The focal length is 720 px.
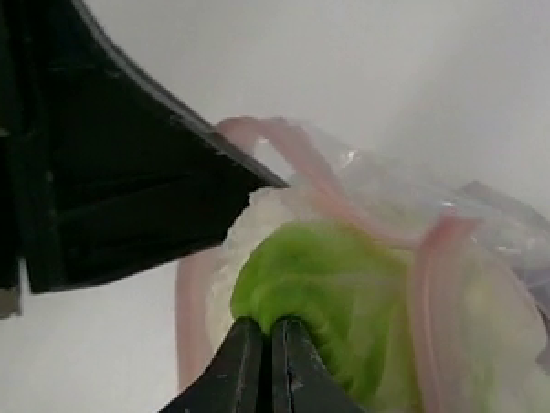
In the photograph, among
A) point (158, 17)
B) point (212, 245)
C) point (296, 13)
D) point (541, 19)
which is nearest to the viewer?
point (212, 245)

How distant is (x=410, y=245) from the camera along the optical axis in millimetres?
168

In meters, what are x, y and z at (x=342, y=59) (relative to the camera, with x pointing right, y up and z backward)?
(0.052, 0.111, -0.547)

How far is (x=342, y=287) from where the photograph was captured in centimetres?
14.8

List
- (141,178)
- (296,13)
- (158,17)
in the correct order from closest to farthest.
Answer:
(141,178) < (296,13) < (158,17)

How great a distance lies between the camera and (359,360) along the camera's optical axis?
0.141 m

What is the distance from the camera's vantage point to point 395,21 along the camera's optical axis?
546 millimetres

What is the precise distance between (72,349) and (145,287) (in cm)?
7.0

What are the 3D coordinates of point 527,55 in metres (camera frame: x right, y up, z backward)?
(0.177, 0.106, -0.502)

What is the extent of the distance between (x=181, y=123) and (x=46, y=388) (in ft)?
1.222

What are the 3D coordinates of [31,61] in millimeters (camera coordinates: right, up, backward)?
(-58, 35, -174)

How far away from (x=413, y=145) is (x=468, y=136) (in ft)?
0.124

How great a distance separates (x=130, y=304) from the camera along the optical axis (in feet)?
1.706

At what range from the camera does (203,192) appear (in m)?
0.218

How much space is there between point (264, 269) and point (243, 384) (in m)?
0.043

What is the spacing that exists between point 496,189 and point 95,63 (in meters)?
0.344

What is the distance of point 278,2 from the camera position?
0.586m

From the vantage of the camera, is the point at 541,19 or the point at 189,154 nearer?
the point at 189,154

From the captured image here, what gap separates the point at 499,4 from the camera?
1.721 ft

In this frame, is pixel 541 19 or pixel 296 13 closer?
pixel 541 19

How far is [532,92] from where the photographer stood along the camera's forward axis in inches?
19.31

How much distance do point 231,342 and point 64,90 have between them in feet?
0.310
